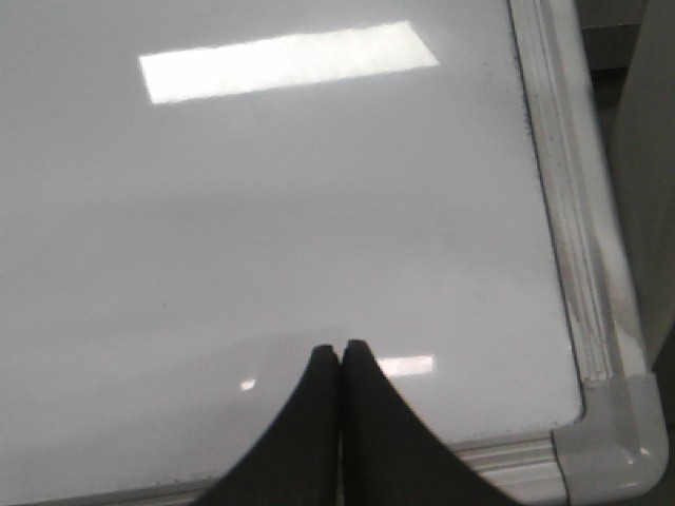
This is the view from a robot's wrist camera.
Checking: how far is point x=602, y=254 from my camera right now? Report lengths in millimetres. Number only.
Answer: 184
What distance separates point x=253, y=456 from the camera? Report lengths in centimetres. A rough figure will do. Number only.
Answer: 7
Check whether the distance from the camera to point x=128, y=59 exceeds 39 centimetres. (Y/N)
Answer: N
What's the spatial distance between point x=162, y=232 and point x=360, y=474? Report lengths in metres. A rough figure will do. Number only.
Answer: 0.14
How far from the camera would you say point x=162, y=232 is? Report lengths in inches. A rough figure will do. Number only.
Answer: 7
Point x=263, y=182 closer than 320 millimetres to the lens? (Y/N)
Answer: Y
